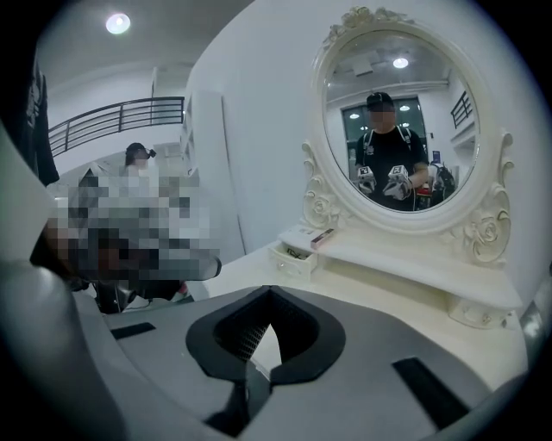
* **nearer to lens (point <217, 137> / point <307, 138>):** point <307, 138>
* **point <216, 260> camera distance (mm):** 128
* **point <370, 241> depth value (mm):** 345
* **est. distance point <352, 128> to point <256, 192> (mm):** 600
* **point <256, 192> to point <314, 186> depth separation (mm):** 340
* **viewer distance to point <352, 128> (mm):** 316
